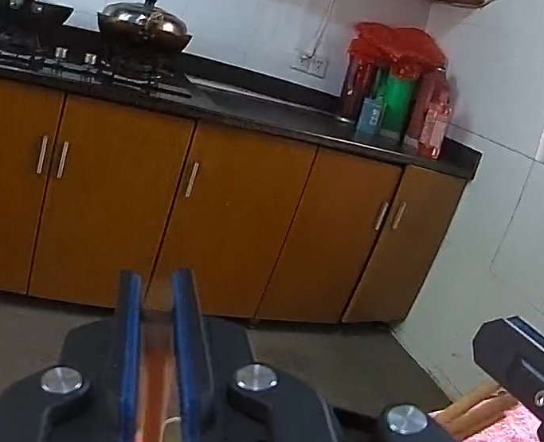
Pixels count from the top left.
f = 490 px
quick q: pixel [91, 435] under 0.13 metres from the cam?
Yes
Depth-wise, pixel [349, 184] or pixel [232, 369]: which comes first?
Pixel [232, 369]
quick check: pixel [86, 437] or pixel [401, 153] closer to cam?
Pixel [86, 437]
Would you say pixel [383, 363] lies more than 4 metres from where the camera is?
No
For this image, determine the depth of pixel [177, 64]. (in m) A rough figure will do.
~1.8 metres
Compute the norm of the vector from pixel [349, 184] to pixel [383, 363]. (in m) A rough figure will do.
~0.8 metres
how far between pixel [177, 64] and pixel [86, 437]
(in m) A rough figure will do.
~1.9 metres
